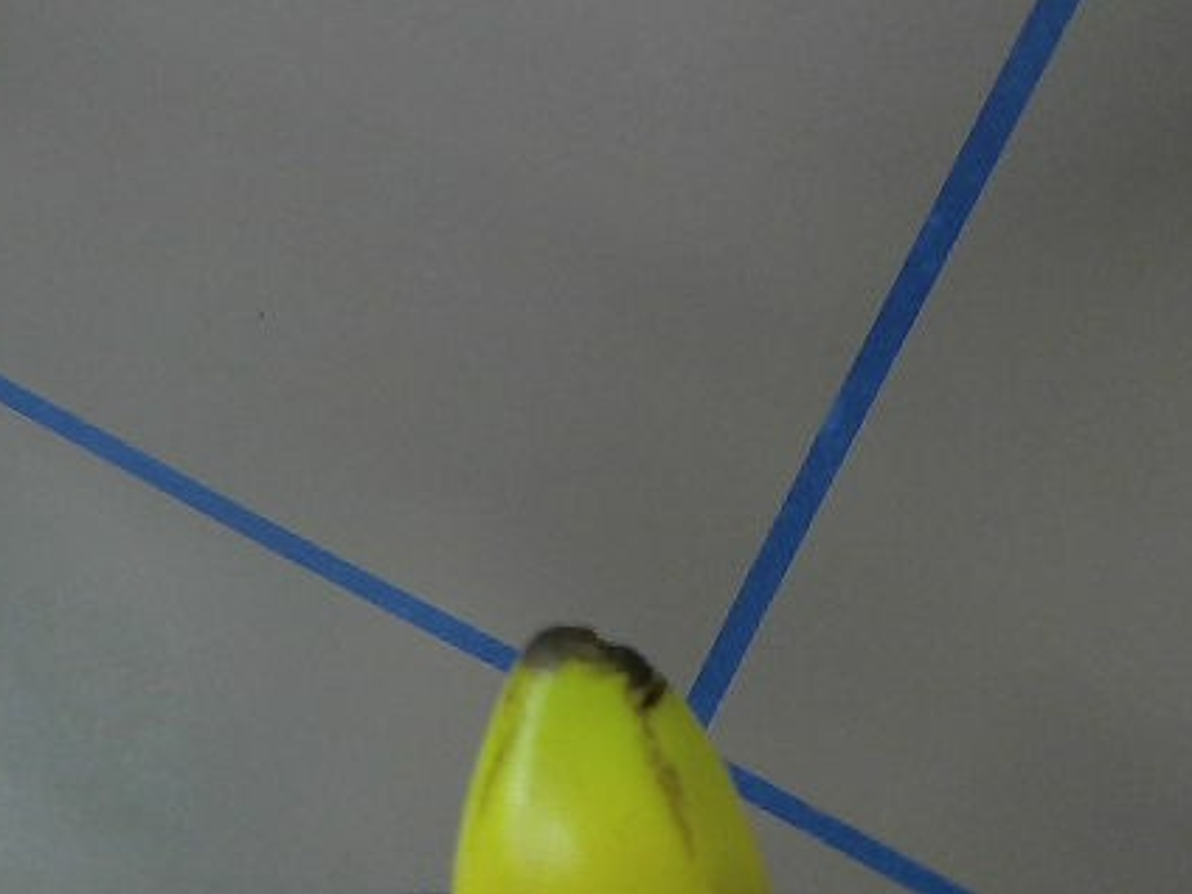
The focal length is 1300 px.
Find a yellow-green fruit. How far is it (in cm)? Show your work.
Pixel: (605, 830)
Edges: (470, 784), (732, 784)
Span in the image = 732 - 470 = 262 px
Real span ≈ 3.0 cm
Depth = focal length * real span / span in the image = 1300 * 3.0 / 262 = 14.9 cm
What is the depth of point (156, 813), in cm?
49.5
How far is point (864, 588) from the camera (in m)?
0.394
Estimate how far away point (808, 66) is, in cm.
37.1
